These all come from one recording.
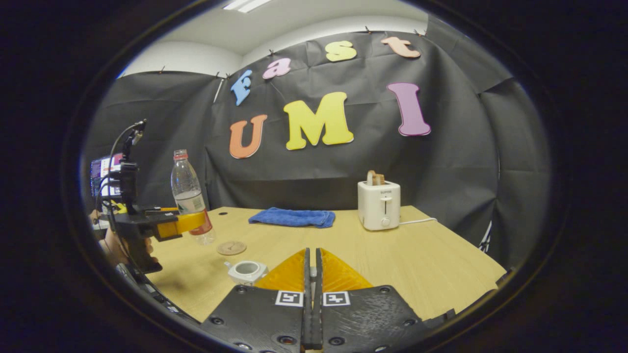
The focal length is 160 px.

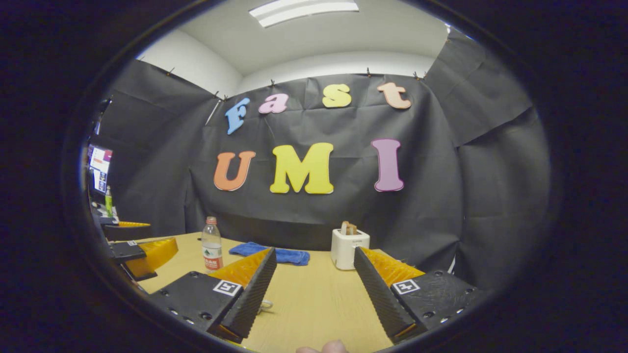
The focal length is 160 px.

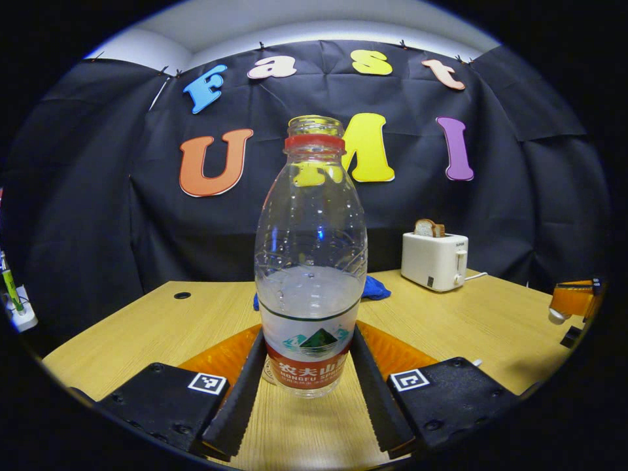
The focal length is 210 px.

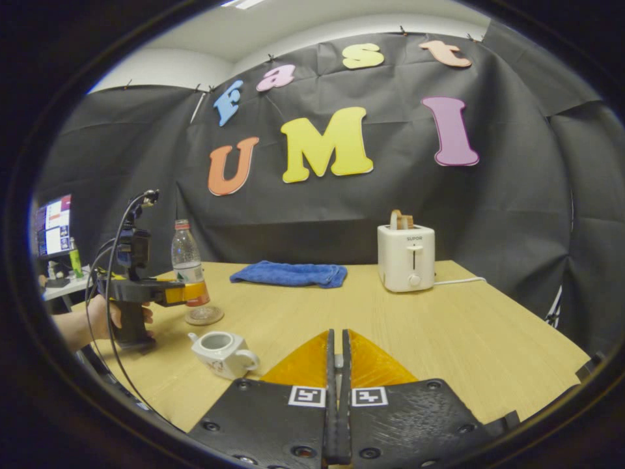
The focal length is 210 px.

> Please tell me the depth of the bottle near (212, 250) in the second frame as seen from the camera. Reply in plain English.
323 millimeters from the camera.
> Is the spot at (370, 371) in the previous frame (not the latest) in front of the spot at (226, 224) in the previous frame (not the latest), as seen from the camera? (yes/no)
yes
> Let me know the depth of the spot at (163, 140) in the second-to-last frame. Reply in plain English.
629 millimeters or so.
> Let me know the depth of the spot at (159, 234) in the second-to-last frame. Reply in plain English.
Roughly 647 millimeters.
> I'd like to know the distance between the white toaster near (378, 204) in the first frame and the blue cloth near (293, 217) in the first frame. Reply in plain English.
Around 356 millimeters.
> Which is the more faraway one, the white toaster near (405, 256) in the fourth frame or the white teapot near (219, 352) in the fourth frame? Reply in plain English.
I think the white toaster.
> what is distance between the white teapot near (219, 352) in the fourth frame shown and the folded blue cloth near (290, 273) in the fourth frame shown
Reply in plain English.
roughly 459 millimeters
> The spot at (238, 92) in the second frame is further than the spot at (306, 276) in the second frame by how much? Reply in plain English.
The spot at (238, 92) in the second frame is 1600 millimeters farther back.
